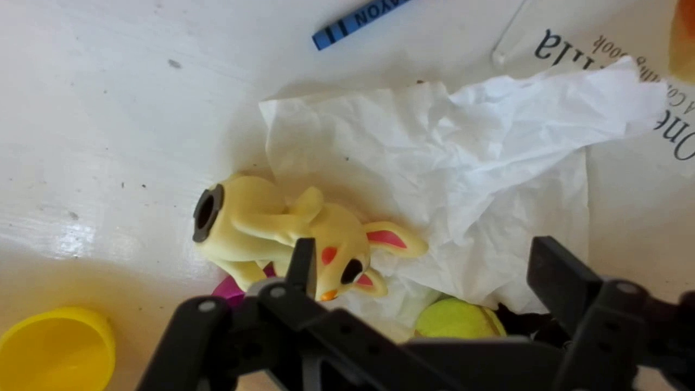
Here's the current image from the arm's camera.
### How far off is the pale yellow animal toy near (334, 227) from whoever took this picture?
approximately 21 cm

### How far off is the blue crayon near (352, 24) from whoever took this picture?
approximately 18 cm

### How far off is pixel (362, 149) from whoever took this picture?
approximately 22 cm

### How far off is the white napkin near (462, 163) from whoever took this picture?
approximately 23 cm

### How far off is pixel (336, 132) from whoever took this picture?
approximately 21 cm

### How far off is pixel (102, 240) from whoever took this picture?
approximately 23 cm

